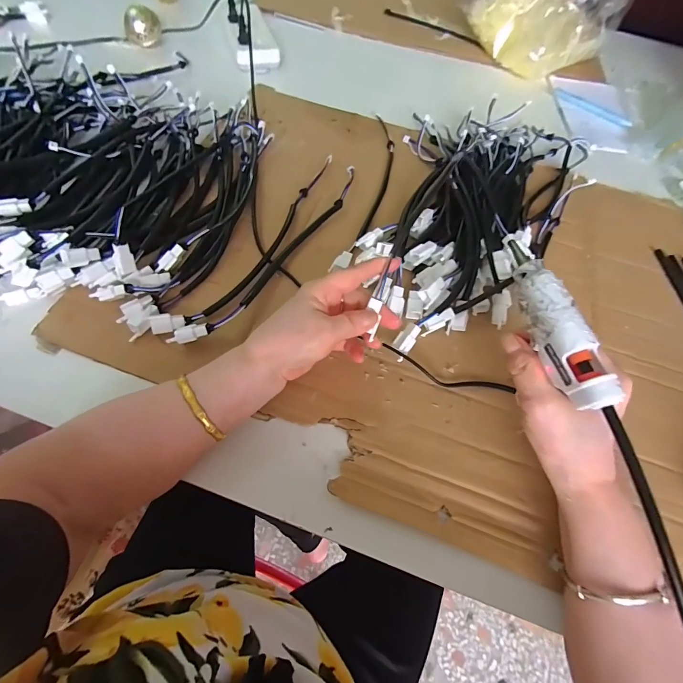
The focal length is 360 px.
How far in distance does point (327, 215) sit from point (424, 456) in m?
0.30

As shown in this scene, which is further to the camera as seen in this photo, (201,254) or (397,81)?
(397,81)

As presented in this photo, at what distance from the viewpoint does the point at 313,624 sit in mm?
329

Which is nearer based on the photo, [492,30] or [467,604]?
[492,30]

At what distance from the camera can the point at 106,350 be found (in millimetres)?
323

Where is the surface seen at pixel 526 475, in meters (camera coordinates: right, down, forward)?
(0.154, 0.114, 0.313)

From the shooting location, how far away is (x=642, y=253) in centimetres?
49.5

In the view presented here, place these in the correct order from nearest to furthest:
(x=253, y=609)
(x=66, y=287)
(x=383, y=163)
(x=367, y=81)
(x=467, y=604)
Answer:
(x=253, y=609), (x=66, y=287), (x=383, y=163), (x=367, y=81), (x=467, y=604)

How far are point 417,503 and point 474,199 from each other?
358mm

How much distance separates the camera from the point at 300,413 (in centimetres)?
32.4

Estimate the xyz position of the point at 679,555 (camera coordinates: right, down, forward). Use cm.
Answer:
(27.7, 17.7, 31.5)

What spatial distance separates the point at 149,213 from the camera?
40.5 centimetres

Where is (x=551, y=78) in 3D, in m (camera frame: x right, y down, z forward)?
(0.403, -0.511, 0.723)

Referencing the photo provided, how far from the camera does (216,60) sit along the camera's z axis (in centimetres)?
61.6

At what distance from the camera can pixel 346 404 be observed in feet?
1.08

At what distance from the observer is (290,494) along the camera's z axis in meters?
0.29

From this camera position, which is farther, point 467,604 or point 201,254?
point 467,604

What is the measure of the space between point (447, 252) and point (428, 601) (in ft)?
1.59

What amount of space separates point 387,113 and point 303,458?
0.57m

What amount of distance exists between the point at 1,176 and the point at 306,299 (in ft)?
1.39

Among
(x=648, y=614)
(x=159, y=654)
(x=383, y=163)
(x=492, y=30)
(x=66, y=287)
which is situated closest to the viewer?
(x=159, y=654)

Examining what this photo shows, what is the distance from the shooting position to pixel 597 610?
258mm

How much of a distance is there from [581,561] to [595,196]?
49.1 centimetres
